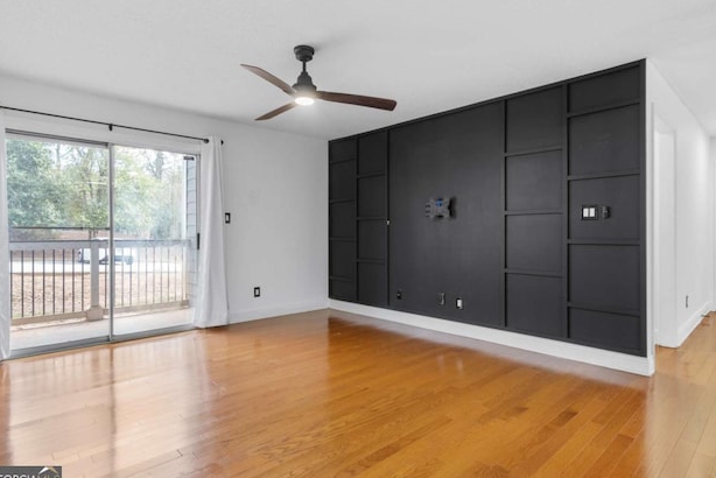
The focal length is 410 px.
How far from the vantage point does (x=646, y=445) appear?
2.26 metres

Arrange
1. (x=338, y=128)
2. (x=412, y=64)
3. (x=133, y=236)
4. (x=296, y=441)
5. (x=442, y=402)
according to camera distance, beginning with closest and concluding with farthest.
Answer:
(x=296, y=441) → (x=442, y=402) → (x=412, y=64) → (x=133, y=236) → (x=338, y=128)

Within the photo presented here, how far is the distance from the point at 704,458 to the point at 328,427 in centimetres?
206

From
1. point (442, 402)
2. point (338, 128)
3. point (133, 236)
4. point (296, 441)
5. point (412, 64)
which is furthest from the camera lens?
point (338, 128)

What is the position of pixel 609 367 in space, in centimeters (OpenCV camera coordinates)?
(220, 113, 354)

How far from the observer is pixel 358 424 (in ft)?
8.29

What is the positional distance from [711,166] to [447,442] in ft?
21.1

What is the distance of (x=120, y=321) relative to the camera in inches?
181

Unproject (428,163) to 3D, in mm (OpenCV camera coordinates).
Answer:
(886, -942, 5095)

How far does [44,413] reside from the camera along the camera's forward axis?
8.83 ft

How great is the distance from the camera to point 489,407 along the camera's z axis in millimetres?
2779

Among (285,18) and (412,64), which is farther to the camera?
(412,64)

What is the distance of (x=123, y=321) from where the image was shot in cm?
461

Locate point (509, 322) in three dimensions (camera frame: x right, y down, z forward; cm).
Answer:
(160, 88, 429)

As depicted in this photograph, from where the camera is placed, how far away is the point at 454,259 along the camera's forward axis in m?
4.82

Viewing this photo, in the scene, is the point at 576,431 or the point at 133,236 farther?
the point at 133,236

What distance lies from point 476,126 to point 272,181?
289cm

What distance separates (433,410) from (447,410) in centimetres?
9

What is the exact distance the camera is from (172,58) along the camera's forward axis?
338 cm

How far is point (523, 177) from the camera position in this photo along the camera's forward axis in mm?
4190

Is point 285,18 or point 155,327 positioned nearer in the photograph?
point 285,18

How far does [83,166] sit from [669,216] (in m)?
6.12

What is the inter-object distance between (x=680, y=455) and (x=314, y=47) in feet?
11.5
